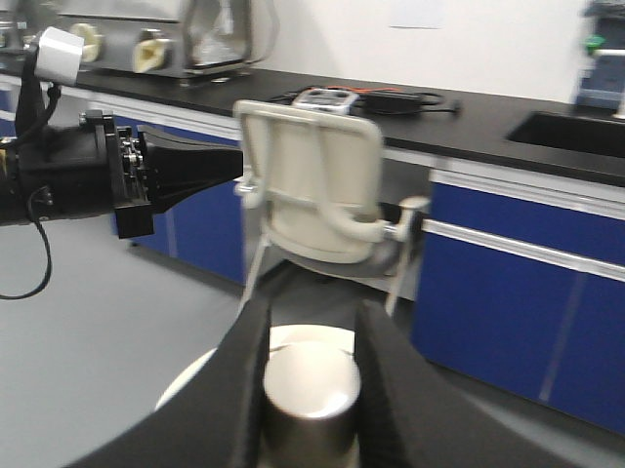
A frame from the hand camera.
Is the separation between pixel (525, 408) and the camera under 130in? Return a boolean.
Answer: True
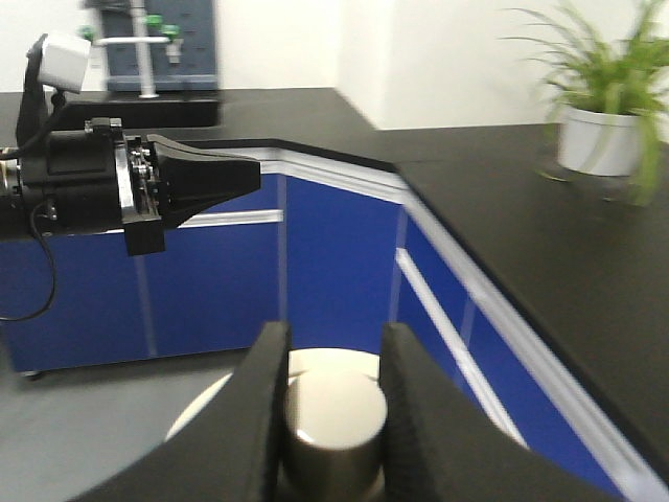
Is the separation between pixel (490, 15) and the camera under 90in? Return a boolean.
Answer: True
